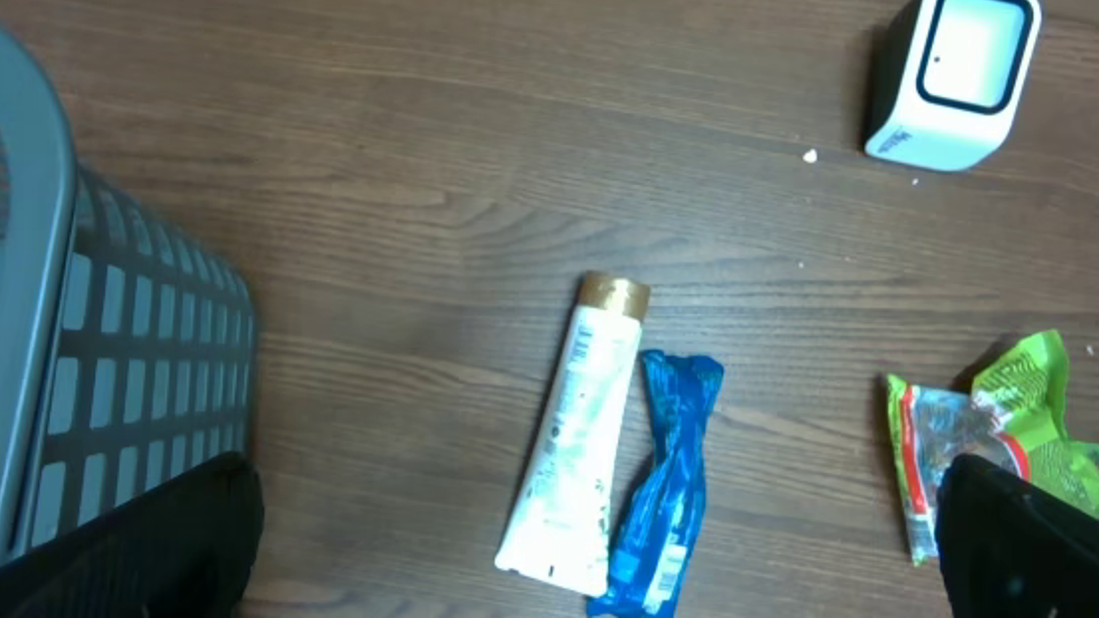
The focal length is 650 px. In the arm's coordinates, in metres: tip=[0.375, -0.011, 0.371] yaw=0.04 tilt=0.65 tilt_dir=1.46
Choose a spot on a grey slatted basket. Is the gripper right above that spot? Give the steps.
Grey slatted basket: pixel (102, 338)
Going straight down, the gripper lands at: (526, 407)
Gap right in the picture ≈ -0.168 m
Gap up in the picture ≈ 0.031 m
Picture right, in the arm's axes = (cos(yaw), sin(yaw)) = (cos(0.04), sin(0.04)) = (0.999, 0.040)
Picture up, in the arm's axes = (-sin(yaw), cos(yaw)) = (-0.040, 0.999)
Move = gap right × picture right + gap up × picture up = -0.168 × (0.999, 0.040) + 0.031 × (-0.040, 0.999) = (-0.169, 0.024) m
Target = tip + move = (0.375, -0.011) + (-0.169, 0.024) = (0.206, 0.013) m
Length of the move = √((-0.169)² + 0.024²) = 0.171 m
Lined up (within 0.02 m)? 0.171 ≥ 0.02, so no
